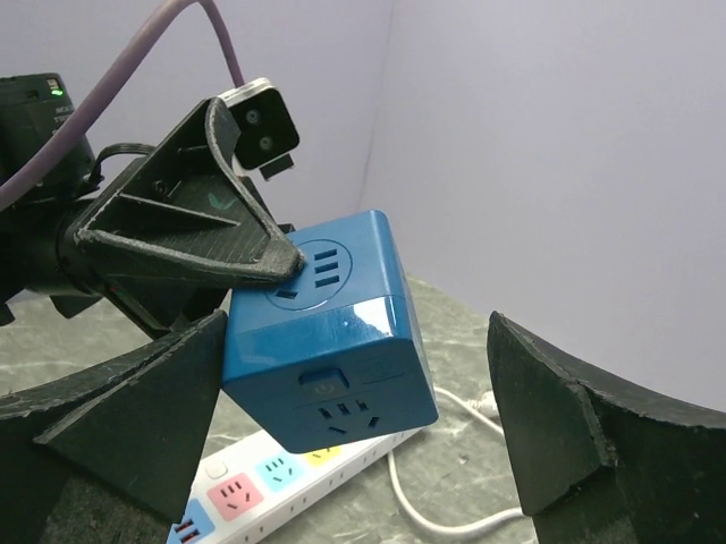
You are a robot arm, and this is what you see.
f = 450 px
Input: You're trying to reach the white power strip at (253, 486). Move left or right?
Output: left
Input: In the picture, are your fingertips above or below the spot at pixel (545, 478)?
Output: above
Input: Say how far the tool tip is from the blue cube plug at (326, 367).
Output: 2.3 centimeters
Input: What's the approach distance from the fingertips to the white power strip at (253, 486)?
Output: 1.4 centimeters
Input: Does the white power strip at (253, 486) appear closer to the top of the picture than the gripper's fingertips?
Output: no
